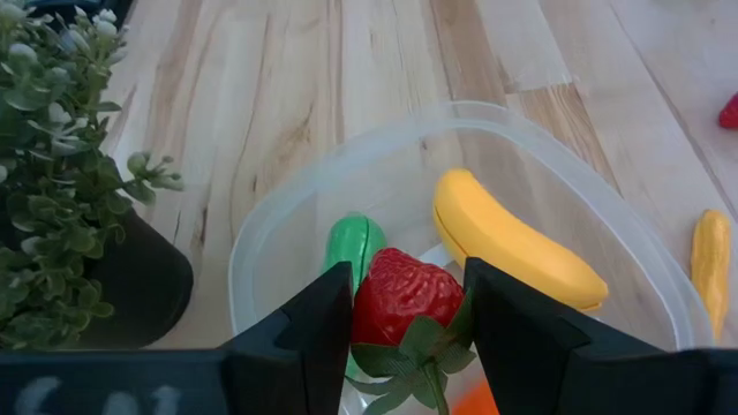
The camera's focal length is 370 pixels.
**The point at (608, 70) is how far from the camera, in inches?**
9.7 in

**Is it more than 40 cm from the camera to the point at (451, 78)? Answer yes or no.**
no

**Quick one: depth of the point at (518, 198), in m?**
0.218 m

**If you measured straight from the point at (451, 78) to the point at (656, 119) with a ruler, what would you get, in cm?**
13.1 cm

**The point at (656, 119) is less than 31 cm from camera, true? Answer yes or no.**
yes

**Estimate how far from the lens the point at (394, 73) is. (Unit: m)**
0.289 m

